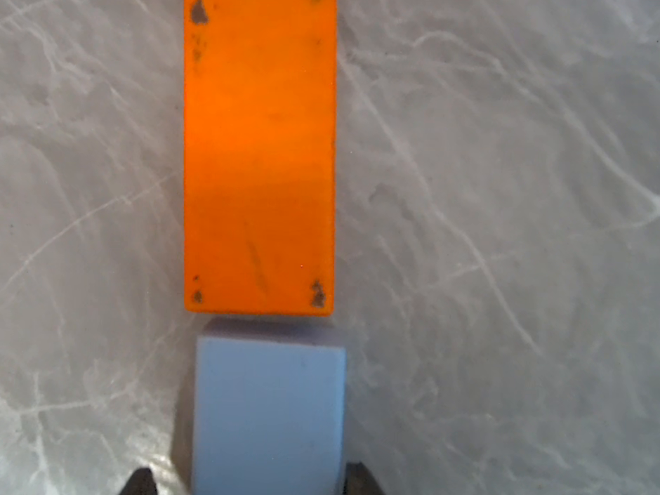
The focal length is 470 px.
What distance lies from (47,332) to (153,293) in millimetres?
27

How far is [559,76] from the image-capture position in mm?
105

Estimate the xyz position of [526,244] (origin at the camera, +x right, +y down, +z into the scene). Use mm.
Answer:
(39, -1, 107)

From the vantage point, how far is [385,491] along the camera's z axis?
0.356ft

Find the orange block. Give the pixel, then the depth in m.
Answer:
(258, 69), 0.085 m

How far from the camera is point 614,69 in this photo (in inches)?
4.15

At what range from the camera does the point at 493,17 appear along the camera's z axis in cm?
10.3

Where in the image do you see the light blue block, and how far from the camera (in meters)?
(268, 399), 0.089 meters

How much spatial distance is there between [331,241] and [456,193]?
0.03 m

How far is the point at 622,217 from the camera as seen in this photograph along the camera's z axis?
10.8 centimetres

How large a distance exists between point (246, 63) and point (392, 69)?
0.03 metres

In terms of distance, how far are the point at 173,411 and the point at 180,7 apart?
0.08 metres

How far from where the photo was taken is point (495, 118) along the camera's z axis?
0.10 meters

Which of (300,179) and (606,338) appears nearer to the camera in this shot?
(300,179)

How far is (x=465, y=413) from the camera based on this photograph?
108 mm

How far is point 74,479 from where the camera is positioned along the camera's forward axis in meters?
0.10

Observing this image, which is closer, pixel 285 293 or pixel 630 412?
pixel 285 293

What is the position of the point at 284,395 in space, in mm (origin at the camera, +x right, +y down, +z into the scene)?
(-9, 26, 90)

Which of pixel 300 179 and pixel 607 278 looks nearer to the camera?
pixel 300 179
